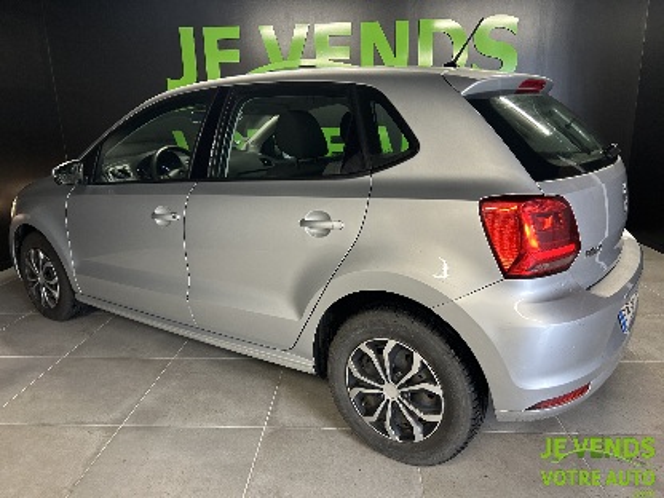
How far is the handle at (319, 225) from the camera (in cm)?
173.4
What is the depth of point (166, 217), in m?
2.197
